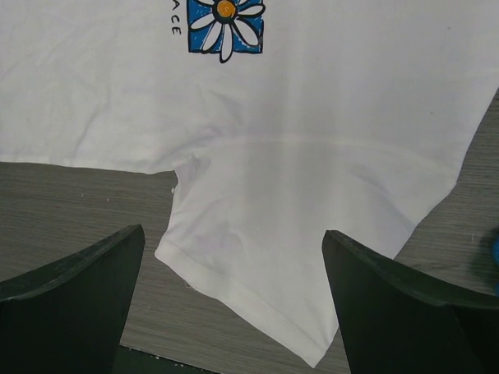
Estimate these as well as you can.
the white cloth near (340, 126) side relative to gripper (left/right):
right
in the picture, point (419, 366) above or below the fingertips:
below
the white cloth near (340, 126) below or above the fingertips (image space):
above
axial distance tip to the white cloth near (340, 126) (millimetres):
128
